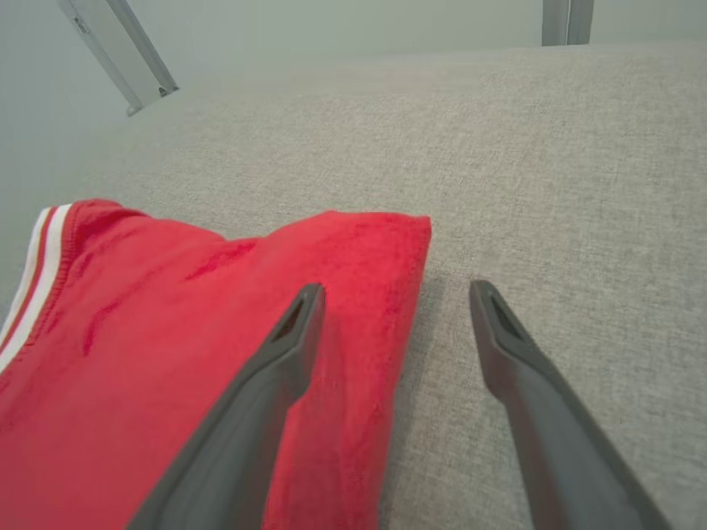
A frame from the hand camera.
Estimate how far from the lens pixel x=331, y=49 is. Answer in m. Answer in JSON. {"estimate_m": 0.751}
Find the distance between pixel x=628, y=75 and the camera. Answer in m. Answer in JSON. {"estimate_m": 0.219}
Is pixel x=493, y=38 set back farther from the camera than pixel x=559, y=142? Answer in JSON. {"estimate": true}
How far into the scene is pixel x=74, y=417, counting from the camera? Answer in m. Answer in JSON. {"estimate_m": 0.146}
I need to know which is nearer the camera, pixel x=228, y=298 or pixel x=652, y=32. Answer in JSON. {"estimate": "pixel x=228, y=298"}
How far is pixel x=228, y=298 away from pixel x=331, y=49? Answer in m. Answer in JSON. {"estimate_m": 0.761}
